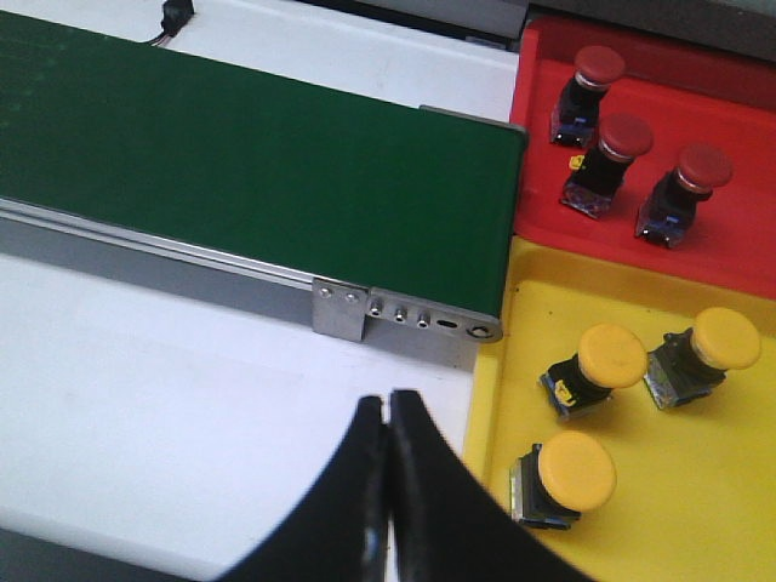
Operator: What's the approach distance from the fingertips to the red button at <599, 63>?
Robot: 38.0 cm
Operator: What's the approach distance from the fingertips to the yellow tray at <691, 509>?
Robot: 19.2 cm
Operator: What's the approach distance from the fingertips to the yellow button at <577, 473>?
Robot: 14.2 cm
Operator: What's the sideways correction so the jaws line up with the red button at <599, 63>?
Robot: right: 15.5 cm
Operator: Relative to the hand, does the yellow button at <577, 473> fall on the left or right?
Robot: right
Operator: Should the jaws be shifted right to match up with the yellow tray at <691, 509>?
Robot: yes
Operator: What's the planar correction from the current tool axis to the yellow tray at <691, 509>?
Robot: right: 18.0 cm and down: 18.6 cm
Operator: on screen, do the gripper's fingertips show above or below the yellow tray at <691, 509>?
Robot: above
